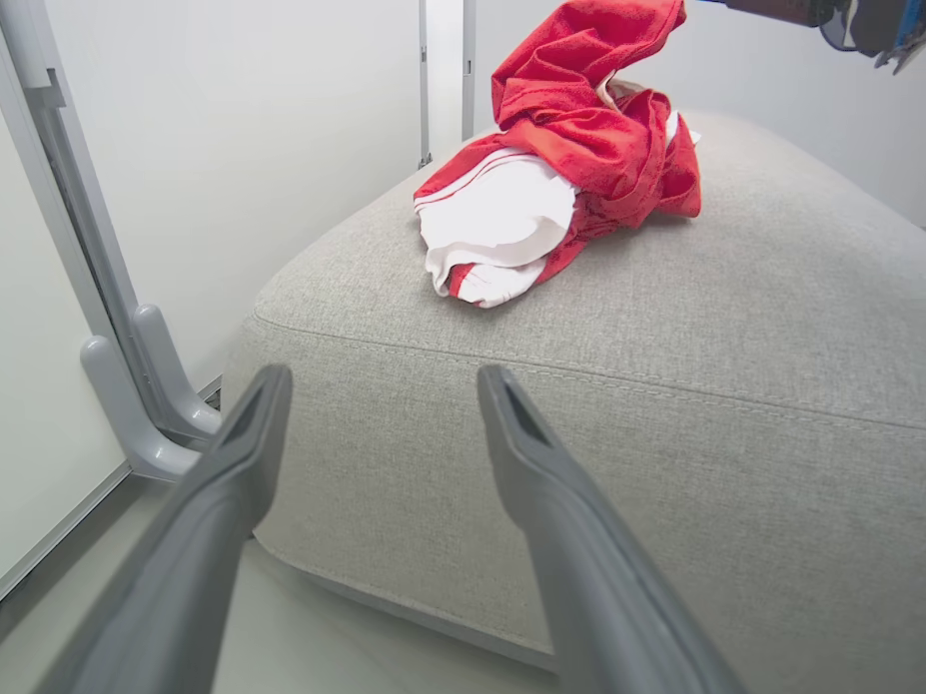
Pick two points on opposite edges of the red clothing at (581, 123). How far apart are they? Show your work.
Real span ~ 17.8 cm
Edge pixels: (500, 65), (699, 208)
Apparent span = sqrt((699 - 500)**2 + (208 - 65)**2) = 245 px
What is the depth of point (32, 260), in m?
0.456
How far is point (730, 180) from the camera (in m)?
0.423
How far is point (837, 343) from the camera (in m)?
0.242
